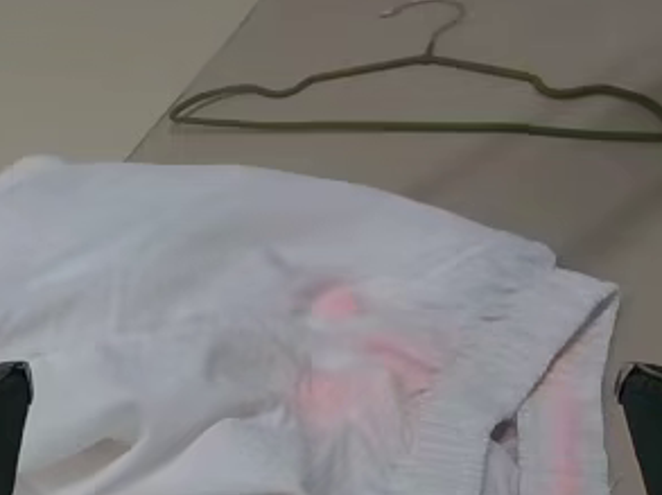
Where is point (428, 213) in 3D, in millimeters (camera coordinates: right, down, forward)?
(40, -13, 386)

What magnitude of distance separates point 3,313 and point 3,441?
30.1 cm

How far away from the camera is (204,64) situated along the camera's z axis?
0.591m

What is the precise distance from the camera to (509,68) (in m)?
0.522

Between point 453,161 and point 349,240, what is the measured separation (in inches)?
3.94

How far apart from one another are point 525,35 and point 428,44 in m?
0.056

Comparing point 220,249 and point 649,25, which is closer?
point 220,249

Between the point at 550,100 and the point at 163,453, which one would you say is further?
the point at 550,100

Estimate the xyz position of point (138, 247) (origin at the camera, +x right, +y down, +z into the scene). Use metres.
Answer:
(-0.086, 0.000, 0.394)

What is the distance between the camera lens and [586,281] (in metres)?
0.344

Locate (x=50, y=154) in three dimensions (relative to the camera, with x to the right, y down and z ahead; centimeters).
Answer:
(-16.1, -5.3, 50.7)

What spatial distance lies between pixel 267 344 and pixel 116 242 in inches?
4.20

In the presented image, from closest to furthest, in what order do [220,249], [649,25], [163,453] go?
[163,453]
[220,249]
[649,25]

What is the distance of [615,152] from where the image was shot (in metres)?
0.440

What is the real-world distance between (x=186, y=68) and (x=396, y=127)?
0.172 metres

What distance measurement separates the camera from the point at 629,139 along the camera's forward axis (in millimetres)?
447

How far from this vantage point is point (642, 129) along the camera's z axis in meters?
0.453

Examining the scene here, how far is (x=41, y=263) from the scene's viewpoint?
39.9cm

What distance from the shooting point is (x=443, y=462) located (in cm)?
28.9

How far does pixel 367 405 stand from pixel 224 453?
2.05 inches

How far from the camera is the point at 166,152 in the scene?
50.6cm

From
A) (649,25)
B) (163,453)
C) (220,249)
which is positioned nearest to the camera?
(163,453)
